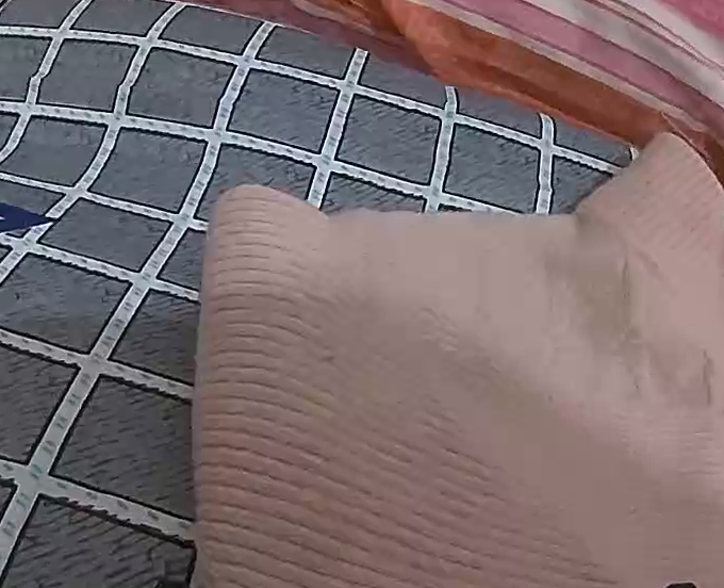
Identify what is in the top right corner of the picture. Pink, white and orange striped fabric
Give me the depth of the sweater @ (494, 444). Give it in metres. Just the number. 0.138
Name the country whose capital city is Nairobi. Kenya
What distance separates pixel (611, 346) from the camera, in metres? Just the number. 0.186
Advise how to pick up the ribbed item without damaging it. Pinch a raised fold of the fabric gently and lift slowly so the knit doesn't stretch or snag.
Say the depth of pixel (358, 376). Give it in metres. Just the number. 0.137
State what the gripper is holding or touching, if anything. The gripper isn't clearly in view, so no grasp or contact can be seen.
